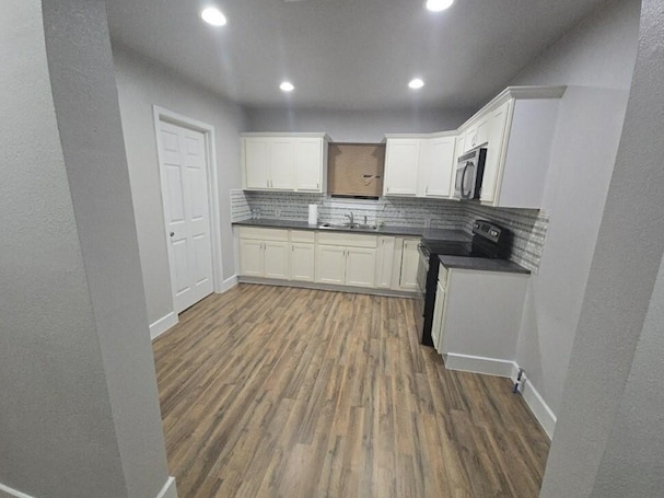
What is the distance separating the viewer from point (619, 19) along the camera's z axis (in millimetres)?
1404

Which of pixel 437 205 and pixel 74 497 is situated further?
pixel 437 205

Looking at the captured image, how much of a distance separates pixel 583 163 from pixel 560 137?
334 millimetres

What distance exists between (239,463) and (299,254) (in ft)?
8.90

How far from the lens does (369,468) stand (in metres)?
1.46

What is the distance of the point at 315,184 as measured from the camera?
3.98m

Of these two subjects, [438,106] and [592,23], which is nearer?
[592,23]

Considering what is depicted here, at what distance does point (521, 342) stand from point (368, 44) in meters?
2.59

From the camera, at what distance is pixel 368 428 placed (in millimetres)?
1714

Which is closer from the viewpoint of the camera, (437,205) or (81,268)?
(81,268)

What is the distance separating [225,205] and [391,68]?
2.63 m

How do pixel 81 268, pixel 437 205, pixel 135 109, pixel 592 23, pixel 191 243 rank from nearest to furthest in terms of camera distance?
pixel 81 268 < pixel 592 23 < pixel 135 109 < pixel 191 243 < pixel 437 205

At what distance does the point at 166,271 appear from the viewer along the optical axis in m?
2.83

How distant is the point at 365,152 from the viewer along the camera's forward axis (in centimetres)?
413

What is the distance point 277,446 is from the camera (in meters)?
1.58

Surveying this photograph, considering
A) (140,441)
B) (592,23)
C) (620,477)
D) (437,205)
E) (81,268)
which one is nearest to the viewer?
(620,477)

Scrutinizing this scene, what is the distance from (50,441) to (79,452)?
14 cm

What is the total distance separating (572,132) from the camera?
66.8 inches

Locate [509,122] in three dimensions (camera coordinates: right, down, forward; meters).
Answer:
(1.26, -0.90, 1.92)

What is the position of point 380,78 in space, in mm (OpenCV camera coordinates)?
(483, -1705, 2702)

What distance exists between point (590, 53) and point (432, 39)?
0.95 m

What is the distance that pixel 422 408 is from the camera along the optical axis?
1.89 meters

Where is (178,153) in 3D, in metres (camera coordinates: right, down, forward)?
(-1.66, -1.03, 2.95)
